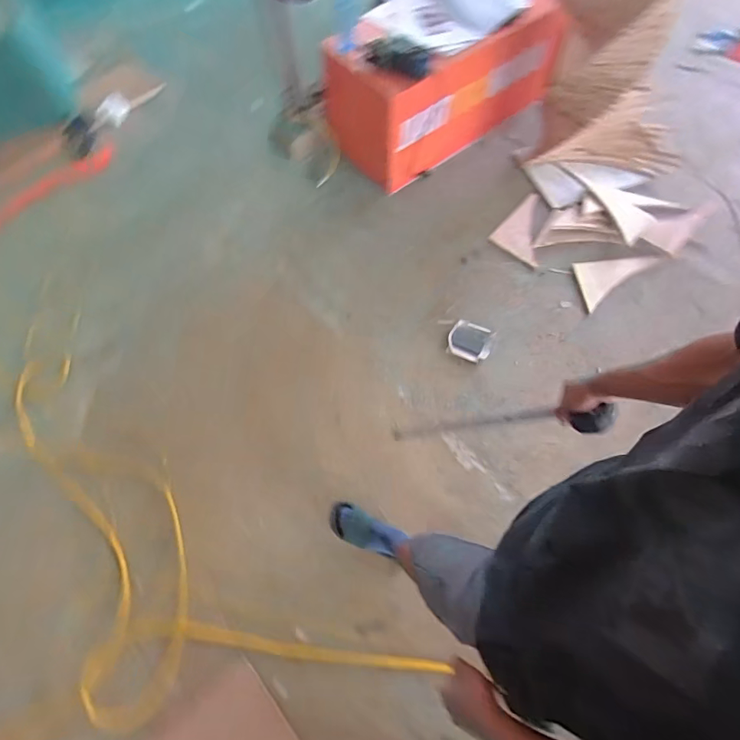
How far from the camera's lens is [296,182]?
2005 millimetres

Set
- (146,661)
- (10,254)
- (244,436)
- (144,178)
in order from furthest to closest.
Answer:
(144,178), (10,254), (244,436), (146,661)

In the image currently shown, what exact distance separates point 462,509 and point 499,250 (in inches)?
42.00

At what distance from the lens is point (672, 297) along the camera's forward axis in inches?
63.82

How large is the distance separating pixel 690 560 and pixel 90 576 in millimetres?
1611

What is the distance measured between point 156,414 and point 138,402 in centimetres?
8.0

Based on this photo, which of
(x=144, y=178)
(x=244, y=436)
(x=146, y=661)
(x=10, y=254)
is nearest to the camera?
(x=146, y=661)

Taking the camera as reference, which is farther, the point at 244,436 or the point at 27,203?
the point at 27,203

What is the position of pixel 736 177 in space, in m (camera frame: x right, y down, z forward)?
(1.511, -0.794, 1.795)

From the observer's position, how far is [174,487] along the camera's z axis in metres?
1.399

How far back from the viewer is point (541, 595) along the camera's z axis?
43.4cm

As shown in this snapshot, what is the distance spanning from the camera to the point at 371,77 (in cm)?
157.9

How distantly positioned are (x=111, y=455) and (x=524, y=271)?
165.3cm

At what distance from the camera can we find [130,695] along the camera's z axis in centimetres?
116.0

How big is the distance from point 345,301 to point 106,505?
108.0cm

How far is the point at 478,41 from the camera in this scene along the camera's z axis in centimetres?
156.8

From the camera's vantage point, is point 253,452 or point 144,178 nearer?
point 253,452

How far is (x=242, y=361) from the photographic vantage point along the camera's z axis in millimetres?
1680

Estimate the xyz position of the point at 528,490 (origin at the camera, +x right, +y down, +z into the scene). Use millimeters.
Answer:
(513, 389, 1404)

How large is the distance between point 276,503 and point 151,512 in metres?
0.402

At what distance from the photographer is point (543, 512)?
1.874 ft

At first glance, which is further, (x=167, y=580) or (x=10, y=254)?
(x=10, y=254)

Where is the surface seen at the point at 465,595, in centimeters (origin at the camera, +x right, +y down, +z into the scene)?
(13.6, 32.2, 62.1)
